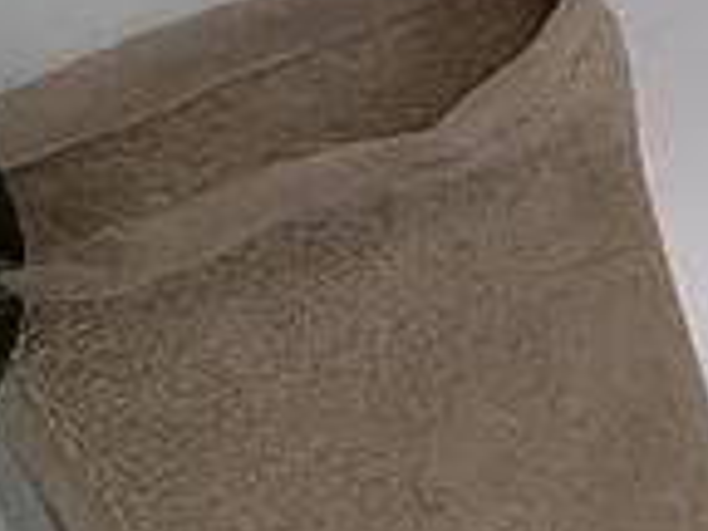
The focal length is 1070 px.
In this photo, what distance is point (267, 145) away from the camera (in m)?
0.230

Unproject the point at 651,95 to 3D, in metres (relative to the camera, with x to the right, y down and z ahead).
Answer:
(0.080, -0.045, 0.284)

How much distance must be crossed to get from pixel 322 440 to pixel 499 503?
5.5cm

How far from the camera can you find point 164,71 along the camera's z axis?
21.8cm

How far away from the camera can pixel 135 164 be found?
21.9 centimetres

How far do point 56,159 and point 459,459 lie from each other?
122 mm

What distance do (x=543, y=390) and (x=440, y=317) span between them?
0.125ft

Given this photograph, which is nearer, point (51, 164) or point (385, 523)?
point (51, 164)

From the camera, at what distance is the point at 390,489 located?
0.845ft

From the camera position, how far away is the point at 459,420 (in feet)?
0.866

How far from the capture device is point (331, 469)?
0.250 metres

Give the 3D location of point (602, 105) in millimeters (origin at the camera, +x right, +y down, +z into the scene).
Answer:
(61, -39, 261)

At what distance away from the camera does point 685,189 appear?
0.294 m

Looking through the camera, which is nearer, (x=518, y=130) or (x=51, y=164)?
(x=51, y=164)

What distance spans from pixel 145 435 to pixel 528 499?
0.104 m

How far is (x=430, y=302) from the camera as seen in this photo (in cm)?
25.5

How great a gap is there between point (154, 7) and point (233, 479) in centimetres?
10.4

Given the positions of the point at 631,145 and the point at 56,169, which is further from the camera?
the point at 631,145

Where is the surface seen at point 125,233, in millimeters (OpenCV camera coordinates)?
(-46, -6, 218)

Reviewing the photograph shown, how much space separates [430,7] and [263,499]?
118 mm

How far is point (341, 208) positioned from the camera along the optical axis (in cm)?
23.9
